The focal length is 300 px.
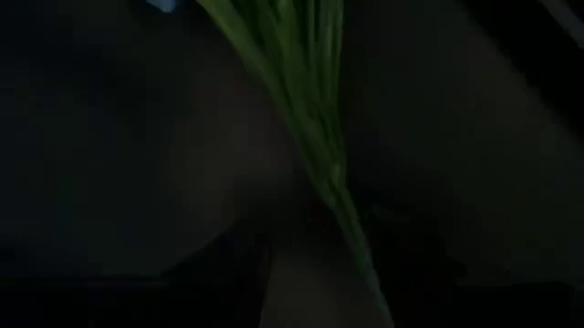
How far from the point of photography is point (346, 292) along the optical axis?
139 mm

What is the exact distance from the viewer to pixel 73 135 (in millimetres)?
157

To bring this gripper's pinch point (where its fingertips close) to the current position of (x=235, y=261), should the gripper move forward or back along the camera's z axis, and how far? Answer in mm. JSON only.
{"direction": "back", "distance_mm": 45}

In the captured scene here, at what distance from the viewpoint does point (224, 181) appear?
5.78 inches

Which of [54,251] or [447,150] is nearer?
[447,150]

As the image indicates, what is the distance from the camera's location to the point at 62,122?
0.518 ft

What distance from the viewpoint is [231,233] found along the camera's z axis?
3.15 inches

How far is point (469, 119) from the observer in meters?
0.132

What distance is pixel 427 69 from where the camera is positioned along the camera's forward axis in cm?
13.4

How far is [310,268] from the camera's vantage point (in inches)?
5.56

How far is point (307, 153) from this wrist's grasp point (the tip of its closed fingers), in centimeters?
2.9

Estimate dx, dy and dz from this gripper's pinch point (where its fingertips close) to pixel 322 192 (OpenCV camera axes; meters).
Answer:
(0.002, -0.006, 0.020)

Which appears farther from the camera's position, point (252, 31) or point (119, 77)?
point (119, 77)

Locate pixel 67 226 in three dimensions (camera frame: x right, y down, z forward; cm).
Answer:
(-12.2, 3.4, 15.7)

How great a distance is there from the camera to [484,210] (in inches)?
5.25

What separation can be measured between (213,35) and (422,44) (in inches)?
3.88

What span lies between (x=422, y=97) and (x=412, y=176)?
37 mm

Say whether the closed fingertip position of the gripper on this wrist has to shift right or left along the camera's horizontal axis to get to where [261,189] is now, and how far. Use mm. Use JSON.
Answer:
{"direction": "left", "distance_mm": 26}

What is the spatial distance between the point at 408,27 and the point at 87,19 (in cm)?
16.5

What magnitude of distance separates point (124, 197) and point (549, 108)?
0.680ft

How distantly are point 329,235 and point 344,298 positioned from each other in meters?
0.032

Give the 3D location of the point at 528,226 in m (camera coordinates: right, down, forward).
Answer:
(0.106, 0.028, 0.131)

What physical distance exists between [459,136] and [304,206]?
7.8 cm

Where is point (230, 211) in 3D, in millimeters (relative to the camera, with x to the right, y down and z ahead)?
(-32, 24, 146)

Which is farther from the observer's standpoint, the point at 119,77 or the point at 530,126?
the point at 119,77
